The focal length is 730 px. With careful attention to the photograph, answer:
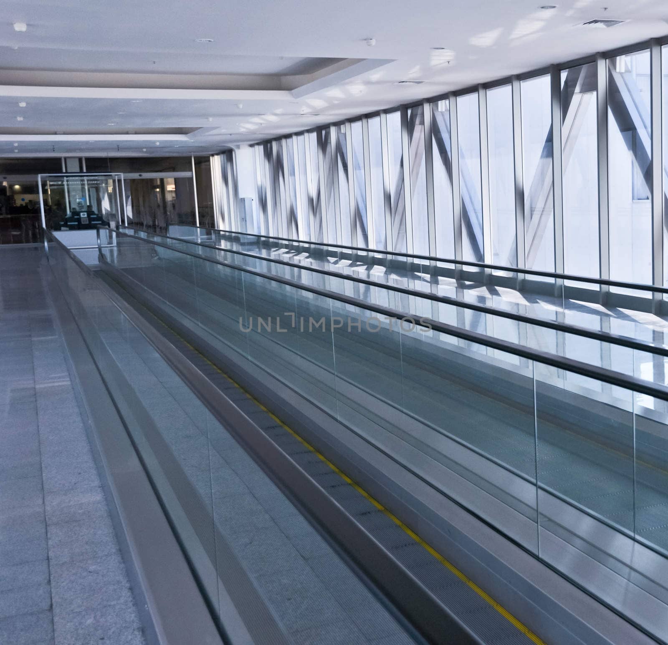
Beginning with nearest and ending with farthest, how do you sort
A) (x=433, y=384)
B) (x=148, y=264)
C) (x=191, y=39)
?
(x=433, y=384)
(x=191, y=39)
(x=148, y=264)

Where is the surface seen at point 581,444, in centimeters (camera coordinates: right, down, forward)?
(126, 62, 374)

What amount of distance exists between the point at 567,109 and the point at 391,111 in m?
6.58

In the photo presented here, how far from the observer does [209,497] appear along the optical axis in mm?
2670

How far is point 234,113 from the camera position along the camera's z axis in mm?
17547

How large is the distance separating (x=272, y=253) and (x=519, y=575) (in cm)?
1246

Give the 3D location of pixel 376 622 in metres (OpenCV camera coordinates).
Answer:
(0.08, 0.55, 1.35)

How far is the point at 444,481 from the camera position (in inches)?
189

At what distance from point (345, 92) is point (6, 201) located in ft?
66.9

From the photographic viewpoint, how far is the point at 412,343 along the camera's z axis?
200 inches

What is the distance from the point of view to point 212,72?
14531 mm

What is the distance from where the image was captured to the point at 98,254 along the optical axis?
64.2 feet

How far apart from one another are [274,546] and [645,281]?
34.7 feet

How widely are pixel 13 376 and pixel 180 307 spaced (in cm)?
374

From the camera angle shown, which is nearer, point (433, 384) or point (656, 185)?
point (433, 384)

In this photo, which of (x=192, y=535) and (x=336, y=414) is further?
(x=336, y=414)

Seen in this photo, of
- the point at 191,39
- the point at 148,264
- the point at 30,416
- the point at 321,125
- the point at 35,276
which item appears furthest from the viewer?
the point at 321,125

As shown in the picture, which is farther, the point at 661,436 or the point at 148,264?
the point at 148,264

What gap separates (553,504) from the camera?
12.9 feet

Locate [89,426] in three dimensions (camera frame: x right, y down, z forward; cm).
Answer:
(-197, 84, 589)

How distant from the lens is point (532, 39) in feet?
33.6

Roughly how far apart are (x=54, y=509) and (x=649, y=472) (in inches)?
130

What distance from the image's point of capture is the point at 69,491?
466 cm
